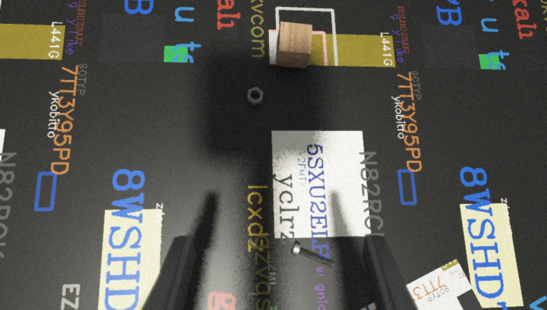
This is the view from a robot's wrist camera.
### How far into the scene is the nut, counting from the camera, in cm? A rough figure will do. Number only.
26

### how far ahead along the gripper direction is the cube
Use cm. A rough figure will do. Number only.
16

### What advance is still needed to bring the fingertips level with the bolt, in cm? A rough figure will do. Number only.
8

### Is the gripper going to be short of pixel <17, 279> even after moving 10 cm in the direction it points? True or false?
False

